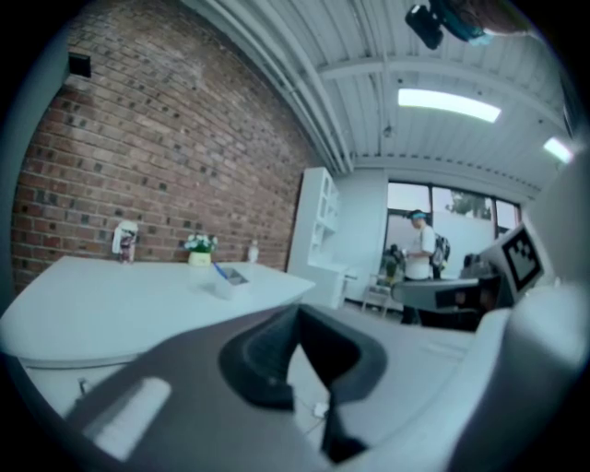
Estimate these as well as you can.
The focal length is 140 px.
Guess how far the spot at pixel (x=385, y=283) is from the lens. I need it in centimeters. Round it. Around 210 centimeters
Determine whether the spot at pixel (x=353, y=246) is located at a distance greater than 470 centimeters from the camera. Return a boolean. False
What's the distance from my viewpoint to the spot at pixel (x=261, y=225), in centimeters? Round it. Around 122 centimeters
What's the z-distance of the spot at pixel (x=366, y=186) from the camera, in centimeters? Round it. Around 241 centimeters
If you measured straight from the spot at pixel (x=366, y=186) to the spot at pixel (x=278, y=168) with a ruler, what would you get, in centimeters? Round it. Around 190 centimeters
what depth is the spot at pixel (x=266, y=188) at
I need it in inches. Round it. Around 48 inches
